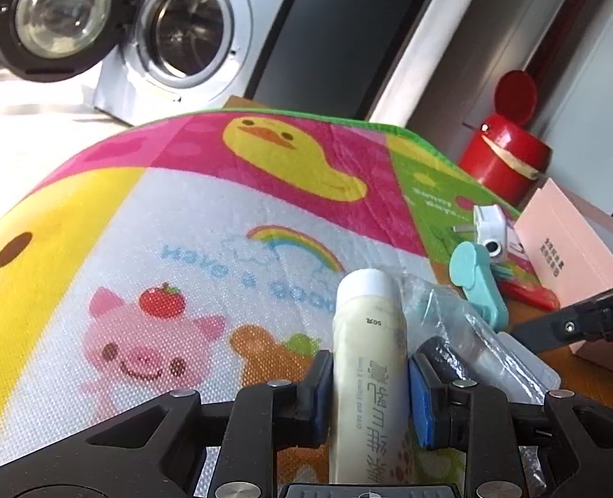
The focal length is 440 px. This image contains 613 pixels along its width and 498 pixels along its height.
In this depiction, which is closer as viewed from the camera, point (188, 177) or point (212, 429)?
point (212, 429)

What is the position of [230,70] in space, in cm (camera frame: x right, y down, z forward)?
(-24.9, -55.1, 128.5)

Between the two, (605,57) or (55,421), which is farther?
(605,57)

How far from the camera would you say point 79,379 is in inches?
5.00

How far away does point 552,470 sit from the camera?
7.2cm

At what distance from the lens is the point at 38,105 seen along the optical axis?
1.376 meters

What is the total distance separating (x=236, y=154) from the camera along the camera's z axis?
30.0 cm

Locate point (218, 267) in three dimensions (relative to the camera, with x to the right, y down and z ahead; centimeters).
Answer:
(-3.9, 0.8, 19.6)

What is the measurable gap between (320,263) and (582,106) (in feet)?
5.455

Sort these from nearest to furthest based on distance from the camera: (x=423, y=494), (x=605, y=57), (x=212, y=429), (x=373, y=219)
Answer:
(x=423, y=494)
(x=212, y=429)
(x=373, y=219)
(x=605, y=57)

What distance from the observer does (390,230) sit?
1.006ft

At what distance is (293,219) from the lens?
0.844 feet

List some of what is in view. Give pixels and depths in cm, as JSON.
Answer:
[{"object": "smooth cream tube", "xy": [367, 340], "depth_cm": 13.3}]

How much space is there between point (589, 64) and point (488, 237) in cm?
155.3

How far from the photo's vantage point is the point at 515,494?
56 millimetres

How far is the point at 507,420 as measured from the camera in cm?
7.8

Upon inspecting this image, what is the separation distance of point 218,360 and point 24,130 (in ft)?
4.821

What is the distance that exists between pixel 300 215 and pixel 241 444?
0.199 meters
